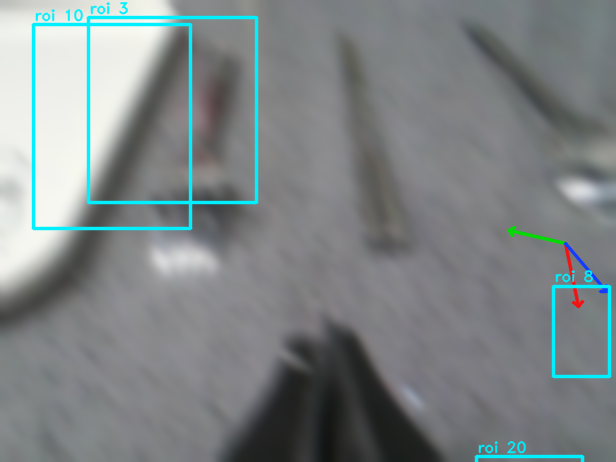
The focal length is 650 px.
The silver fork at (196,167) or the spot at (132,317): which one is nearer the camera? That would be the spot at (132,317).
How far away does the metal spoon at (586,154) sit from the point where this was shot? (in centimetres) I'd estimate 25.0 centimeters.
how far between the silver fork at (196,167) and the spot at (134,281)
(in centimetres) My estimate is 5.0 centimeters.
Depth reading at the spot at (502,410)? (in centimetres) Roughly 16.5 centimeters from the viewpoint.
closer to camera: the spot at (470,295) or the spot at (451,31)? I'd say the spot at (470,295).
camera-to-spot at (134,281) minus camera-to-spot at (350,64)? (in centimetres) -12.2 centimeters, approximately.
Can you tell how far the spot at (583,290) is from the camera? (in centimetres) The depth is 19.7 centimeters.
